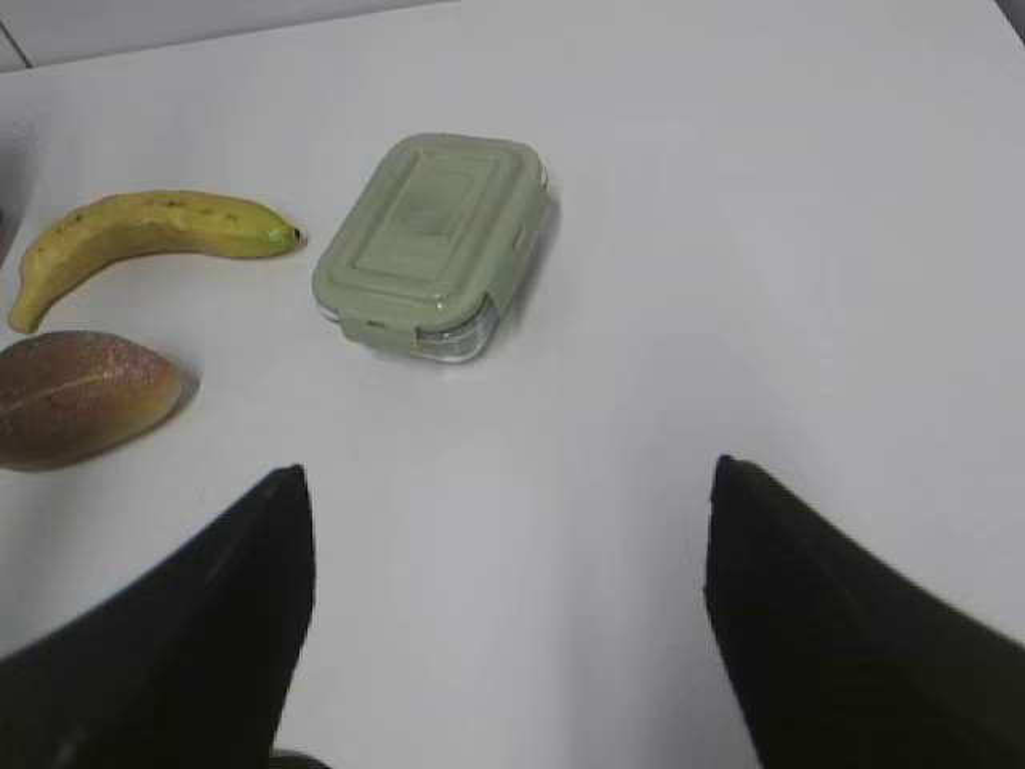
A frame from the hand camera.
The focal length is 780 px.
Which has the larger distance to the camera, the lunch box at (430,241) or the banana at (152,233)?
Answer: the banana
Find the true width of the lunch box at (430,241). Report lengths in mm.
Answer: approx. 106 mm
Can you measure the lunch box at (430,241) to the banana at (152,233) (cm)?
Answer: approx. 21.1 cm
